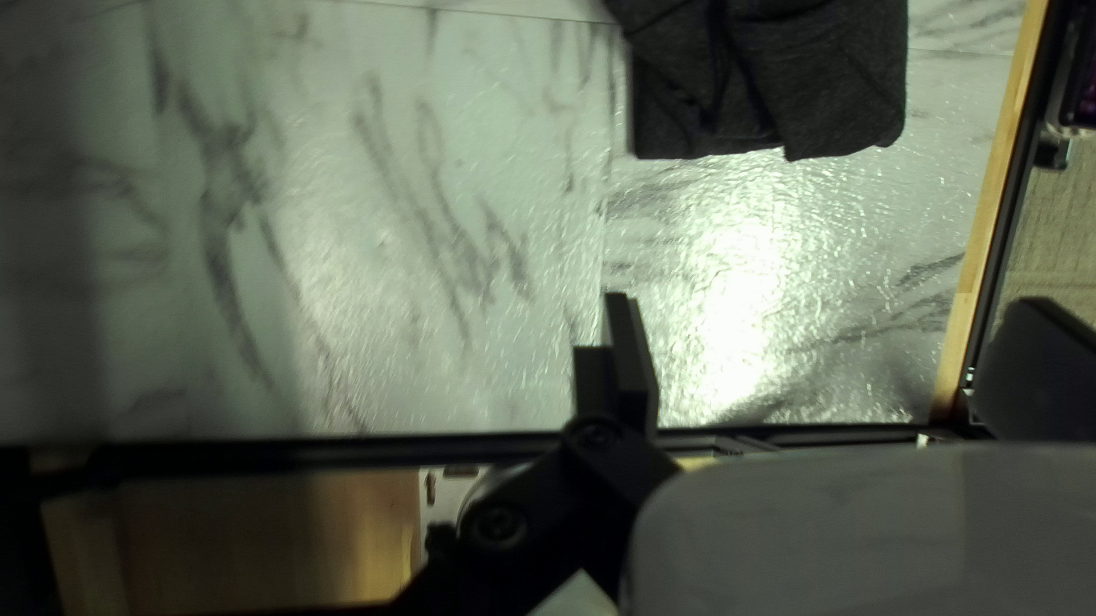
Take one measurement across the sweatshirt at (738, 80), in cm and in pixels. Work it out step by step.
Physical size ≈ 17.9 cm
Edge pixels: (632, 80), (905, 80)
Apparent size = 905 - 632 = 273 px
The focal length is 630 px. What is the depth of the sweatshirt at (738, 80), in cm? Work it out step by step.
Depth = focal length * physical size / apparent size = 630 * 17.9 / 273 = 41.3 cm
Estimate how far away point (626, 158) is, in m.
0.459
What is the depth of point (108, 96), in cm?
40.0
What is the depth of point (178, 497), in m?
0.488
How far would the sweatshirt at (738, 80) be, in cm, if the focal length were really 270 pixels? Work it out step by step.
Depth = focal length * physical size / apparent size = 270 * 17.9 / 273 = 17.7 cm
